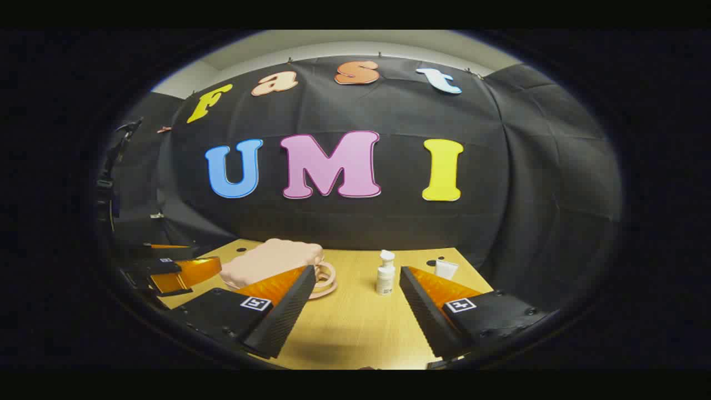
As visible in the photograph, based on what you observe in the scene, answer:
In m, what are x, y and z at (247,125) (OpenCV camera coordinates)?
(-0.469, -0.387, 0.586)

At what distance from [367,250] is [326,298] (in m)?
0.323

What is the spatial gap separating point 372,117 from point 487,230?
2.396ft

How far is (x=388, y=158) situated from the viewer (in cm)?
59.7

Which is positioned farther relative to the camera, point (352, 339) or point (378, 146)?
point (378, 146)

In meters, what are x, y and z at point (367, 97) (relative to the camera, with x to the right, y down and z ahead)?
(0.043, -0.457, 0.555)

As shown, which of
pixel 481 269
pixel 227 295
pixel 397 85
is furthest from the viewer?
pixel 481 269

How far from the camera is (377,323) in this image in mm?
328

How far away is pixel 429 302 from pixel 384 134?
608 mm

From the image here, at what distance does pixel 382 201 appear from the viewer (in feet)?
2.082

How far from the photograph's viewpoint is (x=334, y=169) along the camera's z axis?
613 millimetres

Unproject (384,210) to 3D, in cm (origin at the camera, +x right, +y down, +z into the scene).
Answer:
(10.1, 2.4, 64.4)

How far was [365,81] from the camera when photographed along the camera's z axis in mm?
550

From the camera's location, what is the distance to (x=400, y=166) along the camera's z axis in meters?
0.601

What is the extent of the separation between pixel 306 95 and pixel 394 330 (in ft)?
2.990

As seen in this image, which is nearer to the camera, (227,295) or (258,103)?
(227,295)

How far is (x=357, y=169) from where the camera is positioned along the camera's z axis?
60.9 cm

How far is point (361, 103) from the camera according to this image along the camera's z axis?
1.840 feet

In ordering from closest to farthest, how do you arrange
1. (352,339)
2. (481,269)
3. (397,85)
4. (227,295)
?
(227,295), (352,339), (397,85), (481,269)

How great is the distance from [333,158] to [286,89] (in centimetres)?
42.6

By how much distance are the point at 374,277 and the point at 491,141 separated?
0.775m

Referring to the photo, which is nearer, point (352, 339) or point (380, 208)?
point (352, 339)

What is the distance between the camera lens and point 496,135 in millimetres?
542
